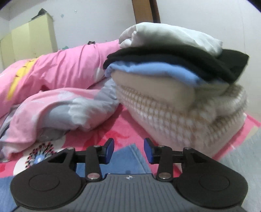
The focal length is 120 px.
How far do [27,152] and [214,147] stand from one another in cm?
48.9

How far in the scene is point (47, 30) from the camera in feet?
3.95

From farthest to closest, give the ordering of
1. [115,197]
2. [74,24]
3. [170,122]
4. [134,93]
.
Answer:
[74,24] → [134,93] → [170,122] → [115,197]

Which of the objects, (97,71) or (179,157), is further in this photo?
(97,71)

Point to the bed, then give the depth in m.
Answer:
(120, 130), 0.322 m

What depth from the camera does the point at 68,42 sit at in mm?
1648

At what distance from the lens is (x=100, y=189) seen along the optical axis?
4.7 cm

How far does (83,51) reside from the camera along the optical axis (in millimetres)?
363

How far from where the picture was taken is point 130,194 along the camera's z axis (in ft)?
0.15

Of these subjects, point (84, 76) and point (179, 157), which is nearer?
point (179, 157)

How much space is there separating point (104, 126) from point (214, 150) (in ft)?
0.93

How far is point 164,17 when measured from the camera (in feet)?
3.68

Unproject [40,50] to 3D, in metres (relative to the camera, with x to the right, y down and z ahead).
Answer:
(-1.292, -0.899, 1.276)

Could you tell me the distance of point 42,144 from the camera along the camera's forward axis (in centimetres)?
30.6

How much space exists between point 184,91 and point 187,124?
0.04 m

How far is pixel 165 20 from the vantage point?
113.9 cm

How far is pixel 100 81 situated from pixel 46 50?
1625 mm

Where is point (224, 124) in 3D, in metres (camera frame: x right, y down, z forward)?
(0.141, 0.017, 0.142)
